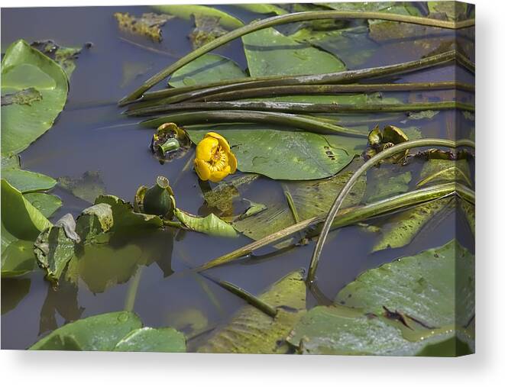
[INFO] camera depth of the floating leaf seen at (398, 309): 105 cm
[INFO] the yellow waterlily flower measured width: 5 cm
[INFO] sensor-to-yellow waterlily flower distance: 111 cm
